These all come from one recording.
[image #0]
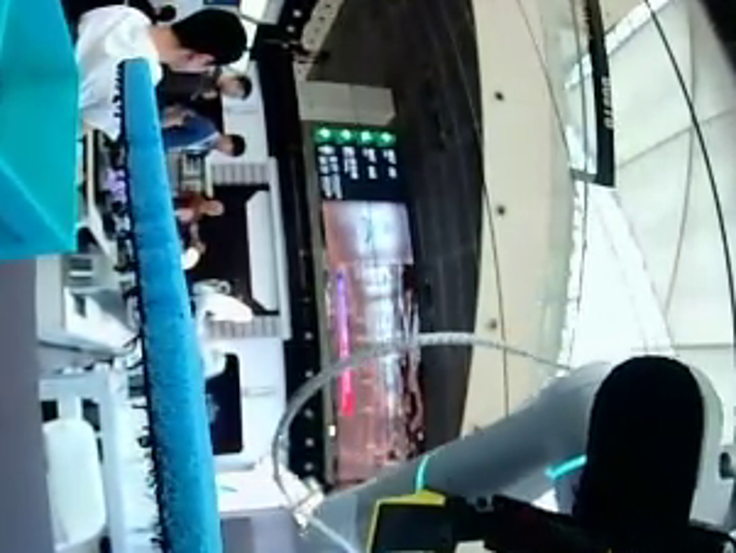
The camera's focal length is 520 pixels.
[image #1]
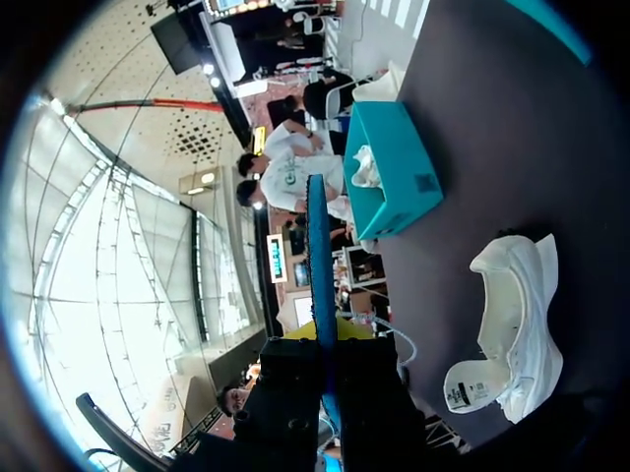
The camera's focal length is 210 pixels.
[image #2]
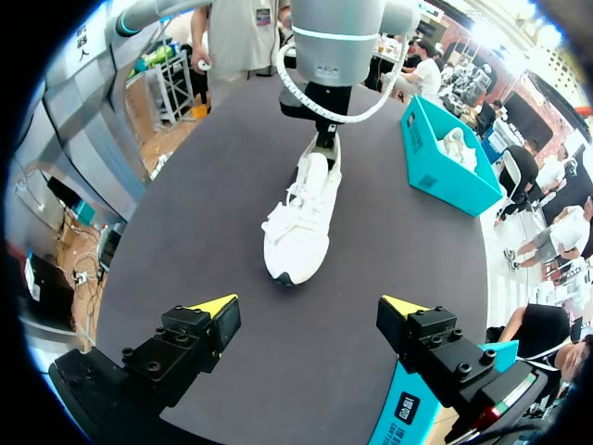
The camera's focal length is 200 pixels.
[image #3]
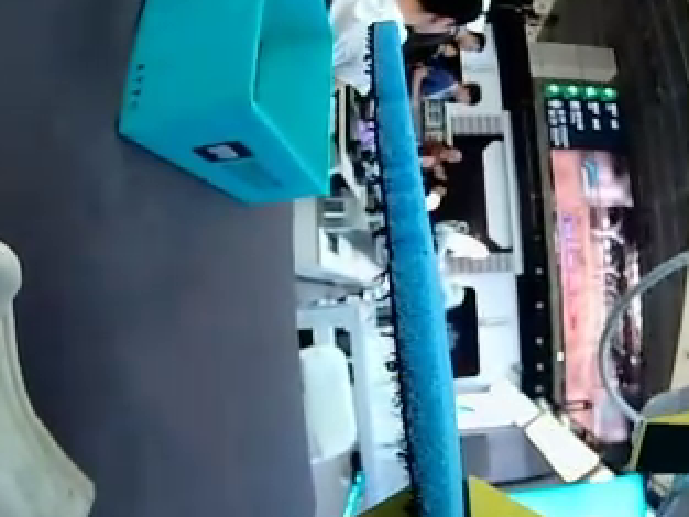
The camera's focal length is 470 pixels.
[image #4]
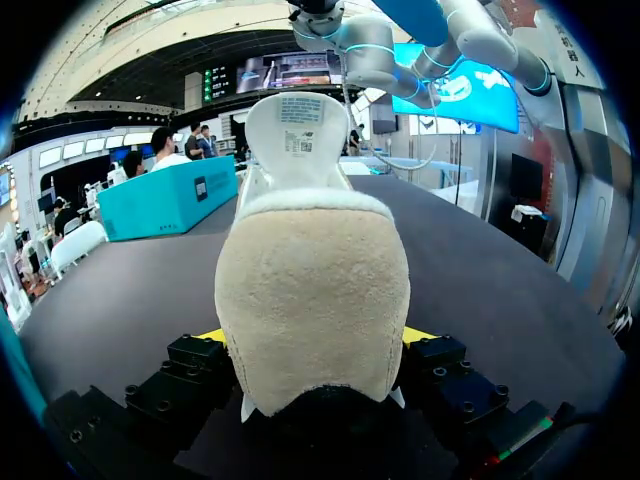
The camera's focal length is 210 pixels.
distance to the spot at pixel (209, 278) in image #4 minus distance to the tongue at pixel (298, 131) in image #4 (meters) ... 0.10
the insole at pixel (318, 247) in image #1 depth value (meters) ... 0.09
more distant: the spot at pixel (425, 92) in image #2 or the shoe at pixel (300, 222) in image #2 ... spot at pixel (425, 92) in image #2
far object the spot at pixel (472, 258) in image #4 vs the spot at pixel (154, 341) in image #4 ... spot at pixel (472, 258) in image #4
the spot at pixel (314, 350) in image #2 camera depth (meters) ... 0.28
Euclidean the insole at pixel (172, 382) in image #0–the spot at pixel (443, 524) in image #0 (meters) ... 0.18
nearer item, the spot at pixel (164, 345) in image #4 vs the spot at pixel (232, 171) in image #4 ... spot at pixel (164, 345) in image #4
